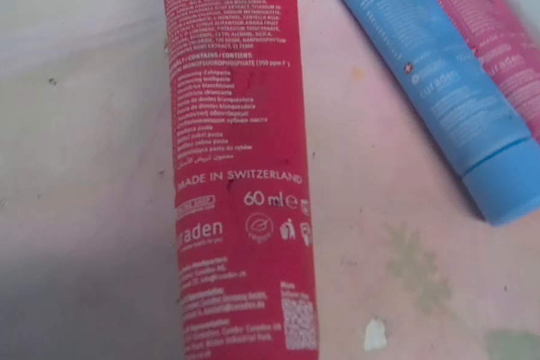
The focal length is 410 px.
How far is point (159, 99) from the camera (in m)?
0.163
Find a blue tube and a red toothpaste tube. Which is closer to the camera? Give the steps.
Blue tube: at (484, 139), depth ≈ 15.7 cm
Red toothpaste tube: at (232, 14), depth ≈ 11.6 cm
Compare the depths: 11.6 < 15.7
Closer: red toothpaste tube
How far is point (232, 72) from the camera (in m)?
0.106
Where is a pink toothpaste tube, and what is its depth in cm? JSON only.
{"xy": [500, 43], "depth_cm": 17.7}
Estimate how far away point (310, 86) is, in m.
0.177
